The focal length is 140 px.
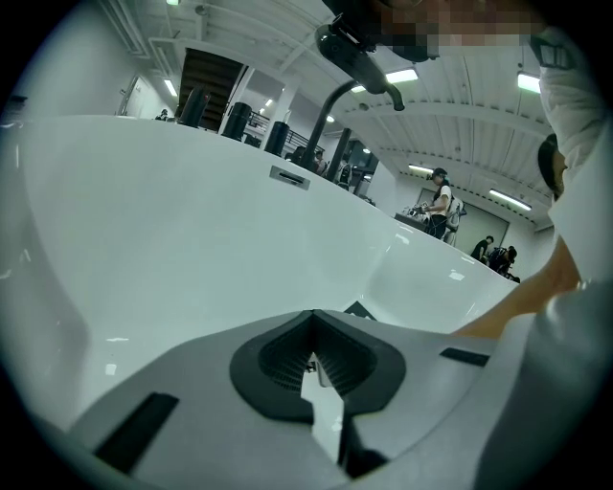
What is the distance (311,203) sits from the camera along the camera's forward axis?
1.302 feet

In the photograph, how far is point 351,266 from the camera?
0.614 meters

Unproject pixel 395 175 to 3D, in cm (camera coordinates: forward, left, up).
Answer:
(453.8, -318.1, 243.9)

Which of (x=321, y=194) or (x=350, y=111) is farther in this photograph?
(x=350, y=111)

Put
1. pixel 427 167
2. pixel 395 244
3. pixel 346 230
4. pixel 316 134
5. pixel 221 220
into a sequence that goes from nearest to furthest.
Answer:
1. pixel 221 220
2. pixel 316 134
3. pixel 346 230
4. pixel 395 244
5. pixel 427 167

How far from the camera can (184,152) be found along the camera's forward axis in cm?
18.8

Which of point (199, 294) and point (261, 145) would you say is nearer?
point (199, 294)

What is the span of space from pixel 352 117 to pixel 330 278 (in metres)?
4.016

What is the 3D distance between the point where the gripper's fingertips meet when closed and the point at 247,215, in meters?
0.267

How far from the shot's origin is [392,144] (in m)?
3.229

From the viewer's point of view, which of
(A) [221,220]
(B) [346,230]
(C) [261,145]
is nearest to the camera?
(A) [221,220]

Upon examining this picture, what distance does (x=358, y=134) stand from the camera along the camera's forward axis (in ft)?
10.710

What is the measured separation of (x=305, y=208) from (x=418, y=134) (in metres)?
3.861

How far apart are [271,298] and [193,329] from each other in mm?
246

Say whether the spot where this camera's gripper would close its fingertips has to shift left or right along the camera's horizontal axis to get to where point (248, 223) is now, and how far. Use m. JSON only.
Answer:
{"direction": "left", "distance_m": 0.142}

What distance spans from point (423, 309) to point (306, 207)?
72.3 centimetres

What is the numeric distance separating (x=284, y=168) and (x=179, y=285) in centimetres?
36.4

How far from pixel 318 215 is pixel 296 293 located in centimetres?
26.8

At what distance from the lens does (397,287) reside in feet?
2.187

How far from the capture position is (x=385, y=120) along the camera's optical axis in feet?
7.885

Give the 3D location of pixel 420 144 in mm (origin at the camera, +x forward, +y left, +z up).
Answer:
(2575, -2743, 2368)

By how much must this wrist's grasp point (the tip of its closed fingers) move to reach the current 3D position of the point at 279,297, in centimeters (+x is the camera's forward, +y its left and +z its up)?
(33.0, 9.9, -12.2)

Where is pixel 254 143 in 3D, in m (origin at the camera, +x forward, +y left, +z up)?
(2.483, 1.076, 2.004)

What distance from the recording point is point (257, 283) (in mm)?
378

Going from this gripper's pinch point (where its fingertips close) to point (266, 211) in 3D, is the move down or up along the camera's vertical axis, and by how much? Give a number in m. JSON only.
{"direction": "up", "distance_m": 0.125}

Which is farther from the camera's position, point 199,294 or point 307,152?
point 307,152

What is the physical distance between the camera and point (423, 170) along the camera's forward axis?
123.64 inches
